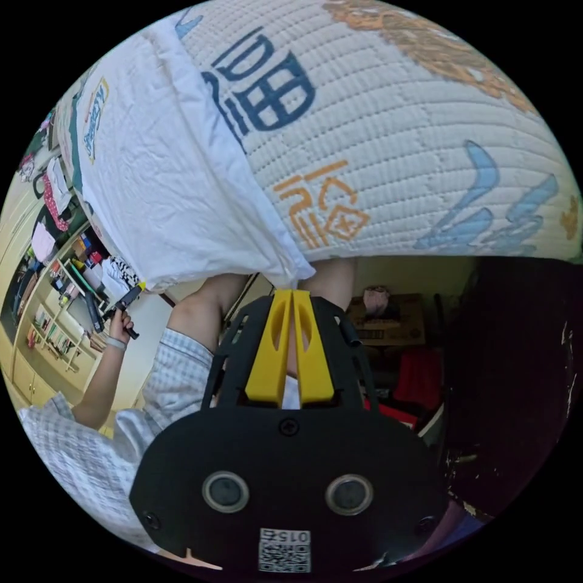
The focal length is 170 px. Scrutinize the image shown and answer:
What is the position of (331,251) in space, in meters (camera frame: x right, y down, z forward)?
(0.032, -0.038, 0.137)

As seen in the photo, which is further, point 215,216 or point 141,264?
point 141,264

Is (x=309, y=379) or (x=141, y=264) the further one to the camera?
(x=141, y=264)

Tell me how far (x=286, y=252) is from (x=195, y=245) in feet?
0.46

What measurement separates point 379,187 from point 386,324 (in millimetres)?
714

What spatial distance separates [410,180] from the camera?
6.9 centimetres

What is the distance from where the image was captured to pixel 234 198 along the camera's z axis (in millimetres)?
123

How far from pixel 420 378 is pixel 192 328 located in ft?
2.45

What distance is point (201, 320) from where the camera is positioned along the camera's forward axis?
38.7 centimetres

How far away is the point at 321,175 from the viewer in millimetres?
87

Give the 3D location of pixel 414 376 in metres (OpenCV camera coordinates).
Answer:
(0.446, 0.292, 0.492)

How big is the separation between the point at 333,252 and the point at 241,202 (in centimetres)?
8.7

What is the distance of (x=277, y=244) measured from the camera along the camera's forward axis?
14.2cm

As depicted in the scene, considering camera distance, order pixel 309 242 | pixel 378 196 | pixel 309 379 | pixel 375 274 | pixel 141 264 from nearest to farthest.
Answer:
pixel 309 379
pixel 378 196
pixel 309 242
pixel 141 264
pixel 375 274

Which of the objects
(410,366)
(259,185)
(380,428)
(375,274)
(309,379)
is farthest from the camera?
(375,274)

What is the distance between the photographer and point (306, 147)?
7.7cm

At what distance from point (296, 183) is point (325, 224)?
35mm

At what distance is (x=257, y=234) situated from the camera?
144mm

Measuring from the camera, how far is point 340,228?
0.373 ft

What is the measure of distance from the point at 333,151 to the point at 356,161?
0.045 feet

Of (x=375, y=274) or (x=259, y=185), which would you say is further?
(x=375, y=274)

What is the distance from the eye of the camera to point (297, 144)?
7.7 centimetres

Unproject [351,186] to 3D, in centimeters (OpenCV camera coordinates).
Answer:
(3.5, -6.6, 8.6)
